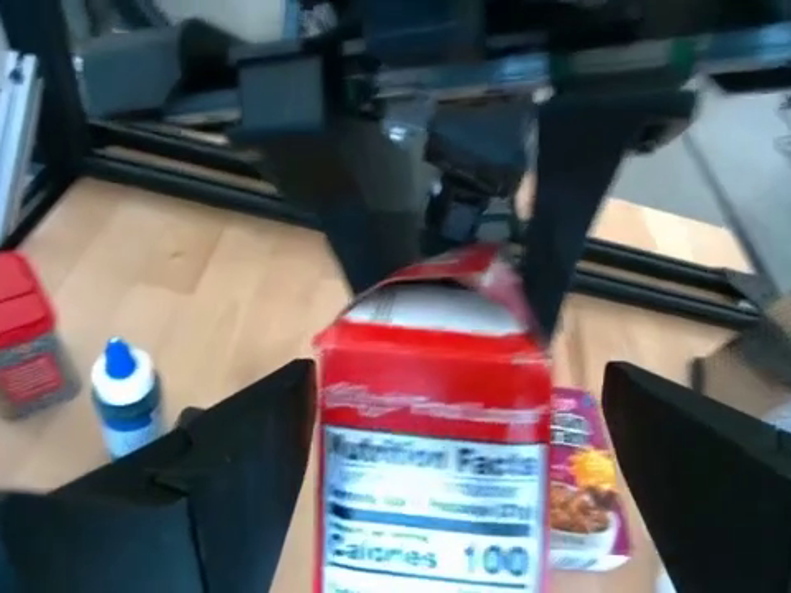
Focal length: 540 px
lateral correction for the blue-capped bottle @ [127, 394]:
Left
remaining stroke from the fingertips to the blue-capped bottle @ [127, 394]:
5.7 inches
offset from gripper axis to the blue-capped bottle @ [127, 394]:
Left: 6.3 inches; down: 3.6 inches
